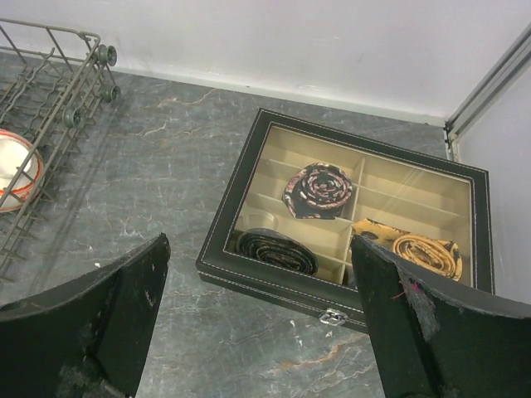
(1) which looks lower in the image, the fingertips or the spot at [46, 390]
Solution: The spot at [46, 390]
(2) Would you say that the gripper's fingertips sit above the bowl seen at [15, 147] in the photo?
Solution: No
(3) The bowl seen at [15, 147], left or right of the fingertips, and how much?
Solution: Left: 0.306 meters
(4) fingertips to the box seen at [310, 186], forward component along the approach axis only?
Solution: About 0.206 meters
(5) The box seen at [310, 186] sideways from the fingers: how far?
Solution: Right: 0.064 meters
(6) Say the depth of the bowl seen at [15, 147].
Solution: About 0.399 meters
